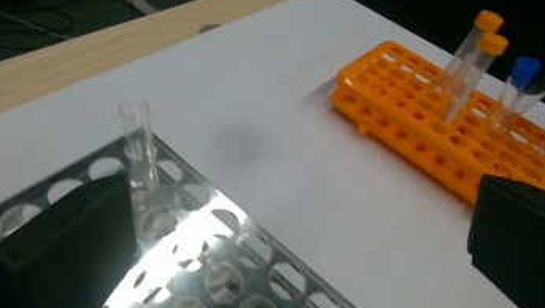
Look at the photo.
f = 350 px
Work out how far point 32,135 is from the camera's viewpoint. Use mm. Leave out the unit. -> 287
Length of the straight line joining point 32,135 and point 539,267, in mm? Leave out the unit. -> 339
What's the depth to point 289,248, in mm? Leave out the unit. -> 268
Please tell me the depth of point 99,15 as seen from the camera. Use mm. Leave out the unit. -> 1557
For point 539,267 and point 316,13, whose distance to the camera is larger? -> point 316,13
how about point 307,46, is it farther than 300 millimetres from the camera -> Yes
How distant is point 307,46 from point 521,224, in mm? Leave out the unit. -> 426
